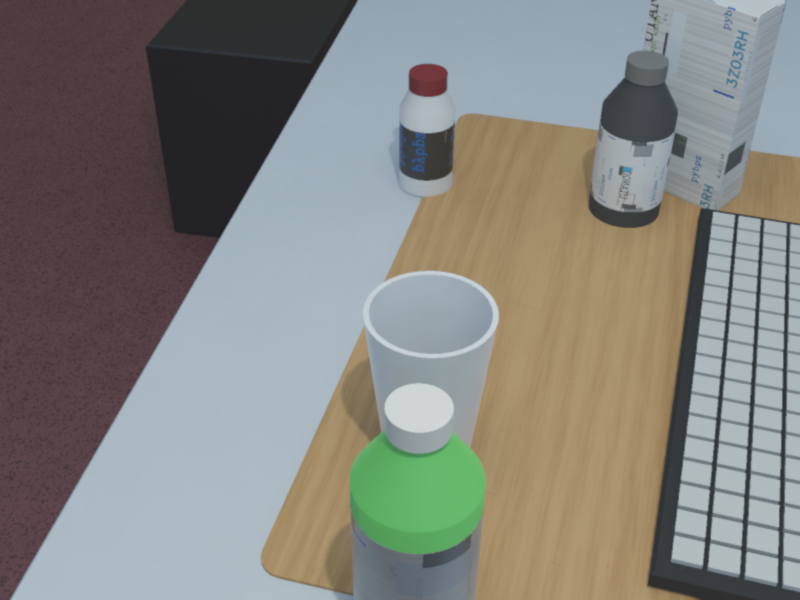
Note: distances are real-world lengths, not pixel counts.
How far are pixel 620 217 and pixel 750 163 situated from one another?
15.8 centimetres

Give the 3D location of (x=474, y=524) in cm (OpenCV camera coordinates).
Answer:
(3.4, 10.2, 48.6)

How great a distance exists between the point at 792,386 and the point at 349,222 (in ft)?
1.153

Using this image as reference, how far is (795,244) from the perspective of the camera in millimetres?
786

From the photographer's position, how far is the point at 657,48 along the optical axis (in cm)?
81.1

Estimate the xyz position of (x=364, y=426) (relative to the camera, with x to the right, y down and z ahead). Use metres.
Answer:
(-0.022, 0.079, 0.663)

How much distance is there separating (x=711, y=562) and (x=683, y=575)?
0.056ft

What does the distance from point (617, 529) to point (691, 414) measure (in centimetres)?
9.5

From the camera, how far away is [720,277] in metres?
0.754

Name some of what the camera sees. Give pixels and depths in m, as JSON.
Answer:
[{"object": "box", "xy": [713, 88], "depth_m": 0.793}]

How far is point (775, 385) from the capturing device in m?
0.669

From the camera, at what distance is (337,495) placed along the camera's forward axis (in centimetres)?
62.0

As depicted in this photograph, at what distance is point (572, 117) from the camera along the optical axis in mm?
969

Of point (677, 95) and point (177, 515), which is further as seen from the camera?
point (677, 95)

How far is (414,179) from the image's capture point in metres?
0.855

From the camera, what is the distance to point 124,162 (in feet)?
7.309

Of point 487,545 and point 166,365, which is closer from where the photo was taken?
point 487,545
